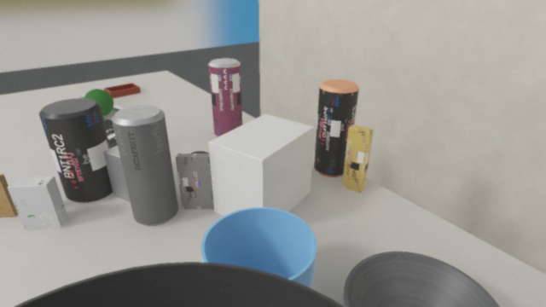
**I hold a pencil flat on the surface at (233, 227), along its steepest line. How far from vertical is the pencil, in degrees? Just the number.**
1

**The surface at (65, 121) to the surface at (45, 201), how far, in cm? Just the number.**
9.2

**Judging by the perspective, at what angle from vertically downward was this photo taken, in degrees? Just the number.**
63

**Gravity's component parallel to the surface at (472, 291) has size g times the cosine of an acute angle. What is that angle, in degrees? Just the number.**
37

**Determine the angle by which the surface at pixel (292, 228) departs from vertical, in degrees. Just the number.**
1

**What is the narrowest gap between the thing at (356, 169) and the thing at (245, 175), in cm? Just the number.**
4.8

